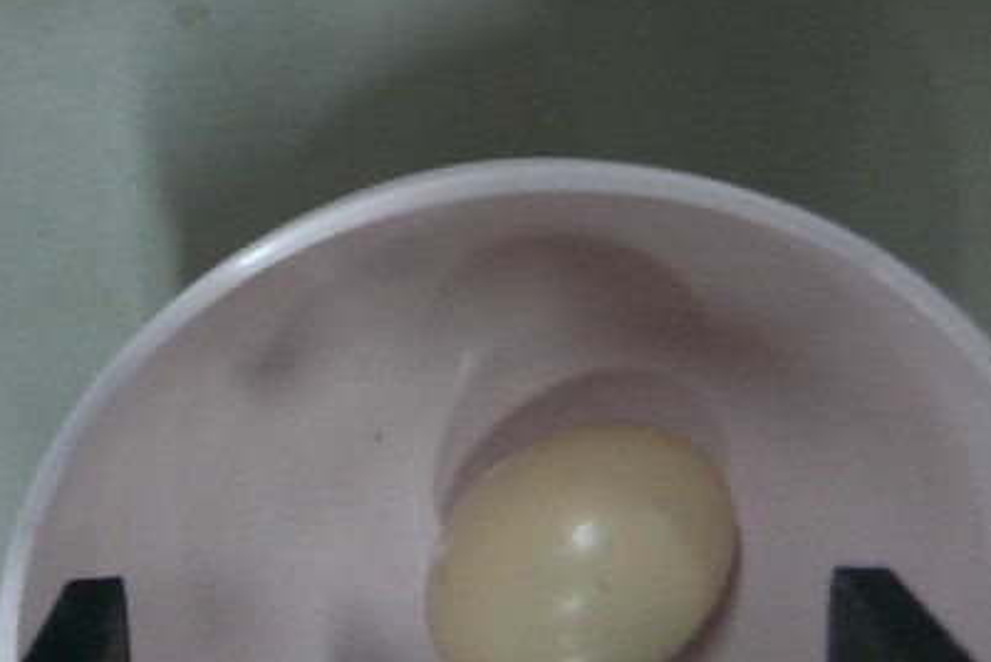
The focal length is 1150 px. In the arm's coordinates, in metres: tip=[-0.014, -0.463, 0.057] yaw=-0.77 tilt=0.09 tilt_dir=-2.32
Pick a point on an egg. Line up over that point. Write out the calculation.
Egg: pixel (585, 559)
Going straight down, the gripper lands at: (447, 427)
Offset right in the picture ≈ 0.021 m
Offset up in the picture ≈ -0.010 m
Picture right, in the arm's axes = (cos(yaw), sin(yaw)) = (cos(-0.77), sin(-0.77)) = (0.718, -0.696)
Picture up, in the arm's axes = (-sin(yaw), cos(yaw)) = (0.696, 0.718)
Move = offset right × picture right + offset up × picture up = 0.021 × (0.718, -0.696) + (-0.010) × (0.696, 0.718) = (0.008, -0.022) m
New position = tip + move = (-0.014, -0.463) + (0.008, -0.022) = (-0.006, -0.485) m
Length of the move = √(0.008² + (-0.022)²) = 0.023 m
Lined up before moving (within 0.02 m)? 0.023 ≥ 0.02, so no
